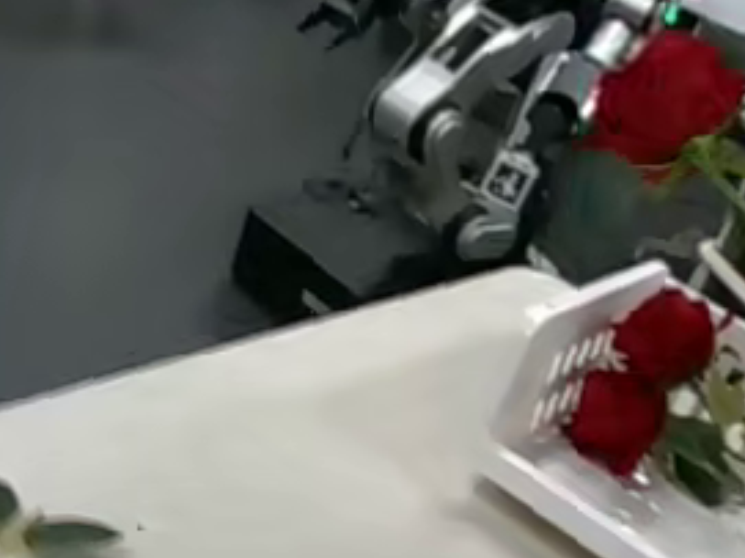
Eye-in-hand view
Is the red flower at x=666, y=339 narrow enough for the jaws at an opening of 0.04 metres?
no
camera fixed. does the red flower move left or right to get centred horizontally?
left
